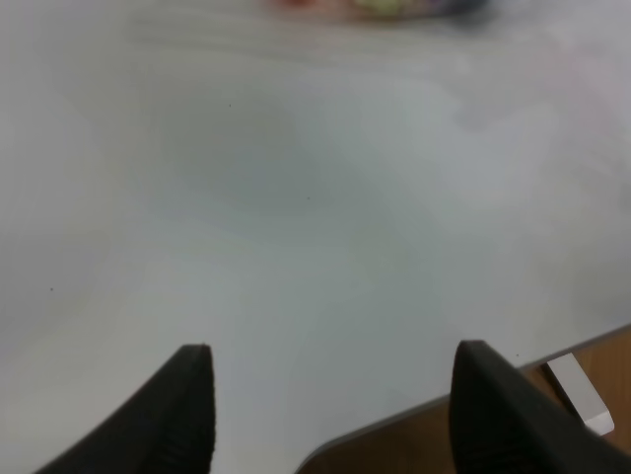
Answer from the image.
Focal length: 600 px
The distance from the camera to the point at <174, 101> comes out to 534 mm.
The point at <394, 191> lies at roughly 489 mm from the camera.
Between the point at <287, 148> and the point at <552, 26>, the one that comes first in depth is the point at <287, 148>.
Measured point to point, the point at <287, 148> and the point at <299, 34> are 167 mm apart.
